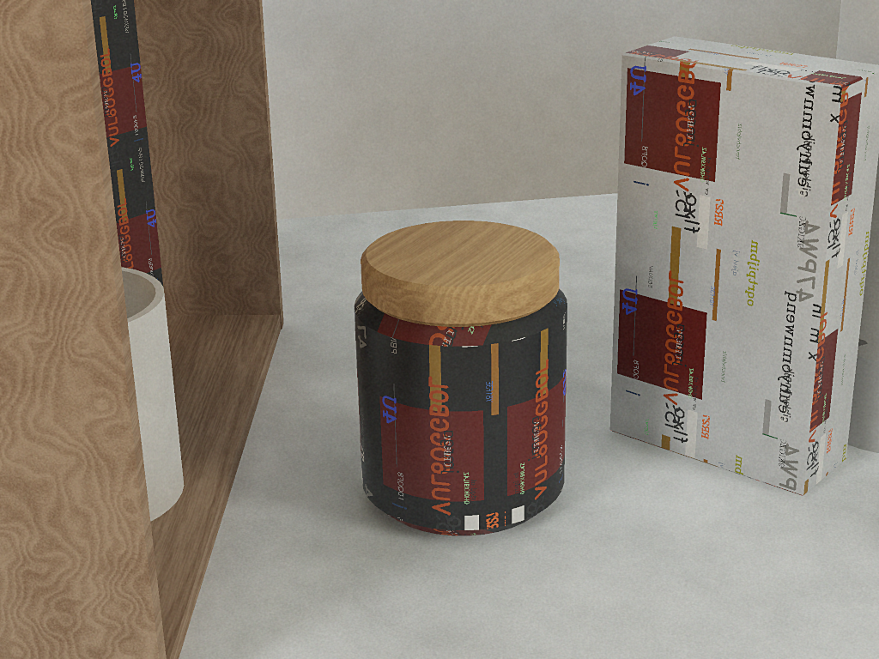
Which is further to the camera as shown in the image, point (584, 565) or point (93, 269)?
point (584, 565)

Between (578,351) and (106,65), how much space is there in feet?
0.841

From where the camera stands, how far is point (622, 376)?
0.588 metres

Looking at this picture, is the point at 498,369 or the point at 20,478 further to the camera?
the point at 498,369

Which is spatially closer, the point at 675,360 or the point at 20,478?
the point at 20,478

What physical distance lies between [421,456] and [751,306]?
0.136 m

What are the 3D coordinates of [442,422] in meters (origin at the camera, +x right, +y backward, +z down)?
(0.001, -0.505, 0.033)

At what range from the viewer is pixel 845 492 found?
553 mm

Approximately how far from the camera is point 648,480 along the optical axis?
0.564m

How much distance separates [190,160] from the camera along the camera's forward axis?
674 mm

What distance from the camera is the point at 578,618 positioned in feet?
1.577

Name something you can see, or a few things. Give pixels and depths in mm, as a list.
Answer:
- box (742, 254): 533 mm

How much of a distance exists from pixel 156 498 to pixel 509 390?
0.447ft

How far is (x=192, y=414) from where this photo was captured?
1.992ft

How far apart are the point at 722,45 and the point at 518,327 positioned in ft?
0.465

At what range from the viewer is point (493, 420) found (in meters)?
0.505

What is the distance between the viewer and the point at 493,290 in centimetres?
49.0

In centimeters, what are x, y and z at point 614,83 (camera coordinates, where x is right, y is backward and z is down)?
(13.3, -109.8, -18.8)
